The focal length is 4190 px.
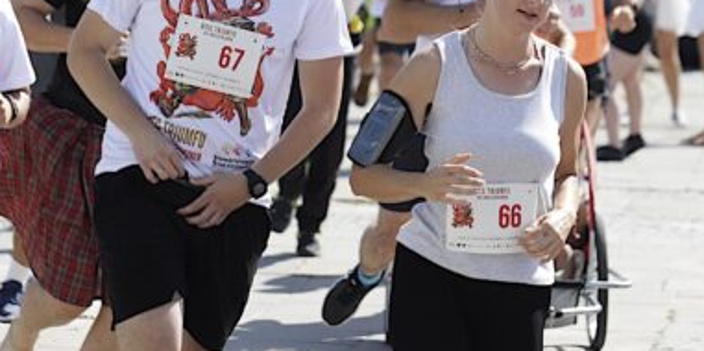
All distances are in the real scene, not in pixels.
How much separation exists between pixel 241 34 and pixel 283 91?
390 mm

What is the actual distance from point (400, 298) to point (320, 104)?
985 mm

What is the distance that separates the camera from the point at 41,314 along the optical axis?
40.0 feet

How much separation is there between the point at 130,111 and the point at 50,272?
84.5 inches

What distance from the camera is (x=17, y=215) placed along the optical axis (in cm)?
1273

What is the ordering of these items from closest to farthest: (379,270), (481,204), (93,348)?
(481,204) < (93,348) < (379,270)

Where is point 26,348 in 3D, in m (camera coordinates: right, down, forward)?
(-0.95, 0.50, 12.23)

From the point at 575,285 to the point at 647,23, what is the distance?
13.7 meters

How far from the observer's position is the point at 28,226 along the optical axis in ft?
40.9

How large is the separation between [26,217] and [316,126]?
2278 millimetres

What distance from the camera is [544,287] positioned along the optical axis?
9.76 metres

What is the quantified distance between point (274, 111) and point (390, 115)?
992 millimetres

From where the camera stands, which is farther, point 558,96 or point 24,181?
point 24,181

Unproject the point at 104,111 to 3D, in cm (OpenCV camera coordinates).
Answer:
(-61, -16, 1024)

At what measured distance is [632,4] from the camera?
69.3ft

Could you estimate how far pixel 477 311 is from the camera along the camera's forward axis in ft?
31.6

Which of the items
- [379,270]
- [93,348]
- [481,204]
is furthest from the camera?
[379,270]

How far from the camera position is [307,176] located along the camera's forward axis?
19638mm

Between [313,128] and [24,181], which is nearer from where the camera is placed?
[313,128]

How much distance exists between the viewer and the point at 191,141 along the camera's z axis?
402 inches

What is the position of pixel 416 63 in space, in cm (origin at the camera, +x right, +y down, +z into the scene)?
(15, -26, 964)

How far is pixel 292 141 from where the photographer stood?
1029cm

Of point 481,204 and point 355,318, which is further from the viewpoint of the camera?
point 355,318
